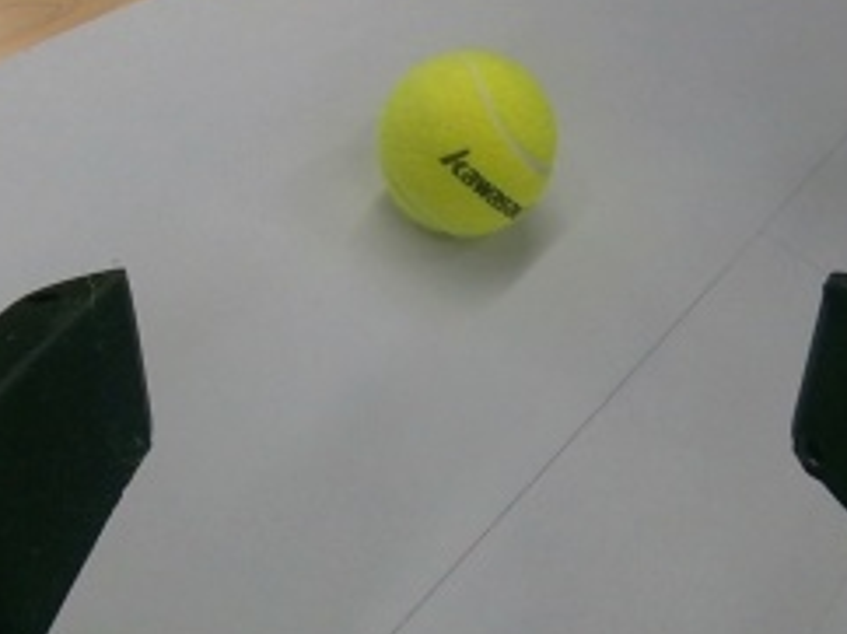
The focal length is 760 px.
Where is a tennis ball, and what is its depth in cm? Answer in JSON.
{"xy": [467, 127], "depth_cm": 25.4}
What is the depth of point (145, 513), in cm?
22.5
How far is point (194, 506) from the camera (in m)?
0.227
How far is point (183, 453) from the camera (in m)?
0.237
